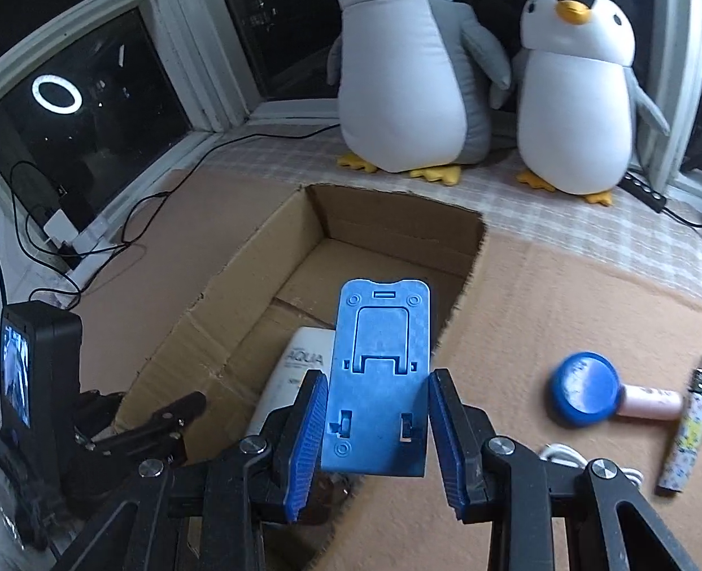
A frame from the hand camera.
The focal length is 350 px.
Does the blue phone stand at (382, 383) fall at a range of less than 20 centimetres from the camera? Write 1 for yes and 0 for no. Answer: 1
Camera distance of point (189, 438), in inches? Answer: It's roughly 9.4 inches from the lens.
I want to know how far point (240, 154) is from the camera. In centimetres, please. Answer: About 53.3 centimetres.
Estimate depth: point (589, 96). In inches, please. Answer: The depth is 8.4 inches.
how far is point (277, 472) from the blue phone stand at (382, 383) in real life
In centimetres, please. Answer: Somewhere around 5.9 centimetres.
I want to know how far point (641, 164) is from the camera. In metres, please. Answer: It's 0.287 metres away.
